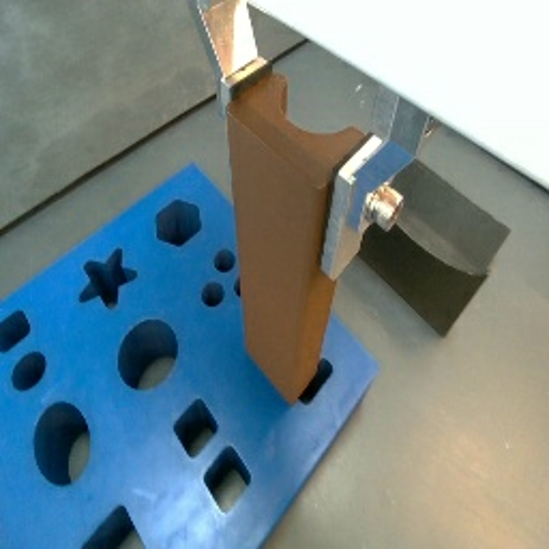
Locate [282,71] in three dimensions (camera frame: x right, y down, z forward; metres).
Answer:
(0.021, -0.232, 0.505)

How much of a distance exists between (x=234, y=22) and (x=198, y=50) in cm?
35.8

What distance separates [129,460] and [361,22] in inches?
8.52

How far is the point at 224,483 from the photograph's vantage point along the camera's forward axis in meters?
0.249

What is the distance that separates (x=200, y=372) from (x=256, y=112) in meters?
0.152

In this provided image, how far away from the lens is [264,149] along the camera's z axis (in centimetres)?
12.3

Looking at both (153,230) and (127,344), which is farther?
(153,230)

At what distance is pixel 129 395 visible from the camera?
0.229 m

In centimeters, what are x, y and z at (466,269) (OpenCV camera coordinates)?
(20.3, -0.6, 34.1)

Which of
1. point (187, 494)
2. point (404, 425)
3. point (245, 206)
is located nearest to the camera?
point (245, 206)

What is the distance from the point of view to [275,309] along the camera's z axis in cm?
17.6

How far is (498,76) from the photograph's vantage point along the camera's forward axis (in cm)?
6.1

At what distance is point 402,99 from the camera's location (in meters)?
0.092

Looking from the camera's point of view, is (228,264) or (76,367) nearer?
(76,367)

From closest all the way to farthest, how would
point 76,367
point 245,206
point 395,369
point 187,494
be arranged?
1. point 245,206
2. point 187,494
3. point 76,367
4. point 395,369

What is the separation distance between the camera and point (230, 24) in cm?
12.8

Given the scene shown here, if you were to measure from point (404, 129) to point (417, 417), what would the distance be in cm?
23.5

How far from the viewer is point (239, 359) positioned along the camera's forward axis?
24.3 cm

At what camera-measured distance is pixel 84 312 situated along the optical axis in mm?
256

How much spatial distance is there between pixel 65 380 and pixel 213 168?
0.795 ft

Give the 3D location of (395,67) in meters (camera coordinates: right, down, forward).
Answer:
(0.028, -0.035, 0.073)

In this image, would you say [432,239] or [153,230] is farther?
[432,239]

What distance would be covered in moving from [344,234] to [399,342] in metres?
0.215
